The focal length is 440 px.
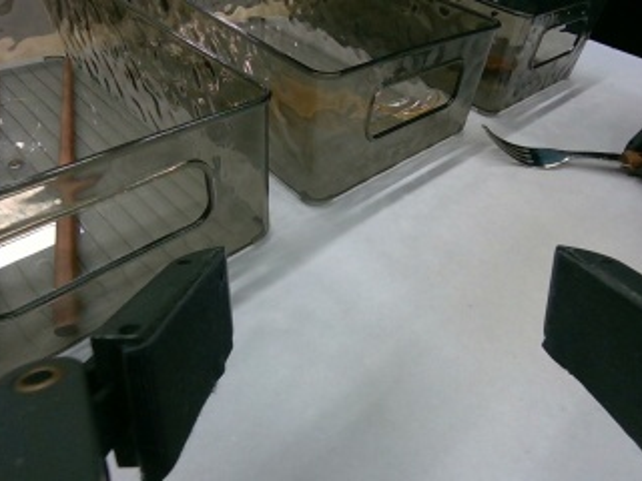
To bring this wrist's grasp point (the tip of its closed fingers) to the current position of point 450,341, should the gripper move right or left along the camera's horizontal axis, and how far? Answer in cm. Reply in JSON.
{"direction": "right", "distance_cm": 3.8}

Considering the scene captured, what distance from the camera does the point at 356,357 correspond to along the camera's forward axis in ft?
0.583

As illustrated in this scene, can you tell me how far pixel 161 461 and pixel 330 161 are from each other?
6.94 inches

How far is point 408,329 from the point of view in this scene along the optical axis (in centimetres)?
18.8

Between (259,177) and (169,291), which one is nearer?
(169,291)

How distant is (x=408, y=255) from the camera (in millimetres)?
221

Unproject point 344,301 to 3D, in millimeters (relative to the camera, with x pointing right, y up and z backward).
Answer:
(11, -28, -198)

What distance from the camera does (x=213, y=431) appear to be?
155 mm

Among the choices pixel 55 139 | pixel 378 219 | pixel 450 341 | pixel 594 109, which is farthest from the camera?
pixel 594 109

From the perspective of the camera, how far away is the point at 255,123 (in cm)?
17.4

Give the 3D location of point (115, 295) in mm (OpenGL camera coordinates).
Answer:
(-79, -21, -175)

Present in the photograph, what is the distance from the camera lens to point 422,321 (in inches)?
7.57

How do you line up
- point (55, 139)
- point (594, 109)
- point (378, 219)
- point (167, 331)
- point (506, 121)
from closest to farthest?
point (167, 331), point (378, 219), point (55, 139), point (506, 121), point (594, 109)

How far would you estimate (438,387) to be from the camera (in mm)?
170

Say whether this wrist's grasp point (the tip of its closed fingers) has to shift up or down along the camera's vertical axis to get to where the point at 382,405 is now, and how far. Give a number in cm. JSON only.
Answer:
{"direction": "down", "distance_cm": 5.5}

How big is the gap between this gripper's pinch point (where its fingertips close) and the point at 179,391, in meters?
0.059

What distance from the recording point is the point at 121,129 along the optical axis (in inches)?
11.11

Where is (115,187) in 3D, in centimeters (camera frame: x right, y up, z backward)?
(-6.6, 1.7, -14.6)

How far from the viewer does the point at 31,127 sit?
0.916ft

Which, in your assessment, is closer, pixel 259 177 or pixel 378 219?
pixel 259 177

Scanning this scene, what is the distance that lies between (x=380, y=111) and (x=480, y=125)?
3.08 inches

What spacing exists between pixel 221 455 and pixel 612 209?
260mm

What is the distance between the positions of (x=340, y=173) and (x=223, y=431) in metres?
0.141

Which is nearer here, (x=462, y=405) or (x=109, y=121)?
(x=462, y=405)

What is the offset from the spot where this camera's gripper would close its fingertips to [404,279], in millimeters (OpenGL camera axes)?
(22, -11, -97)

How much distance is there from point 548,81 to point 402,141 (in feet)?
0.673

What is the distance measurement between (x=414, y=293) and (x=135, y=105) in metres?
0.211
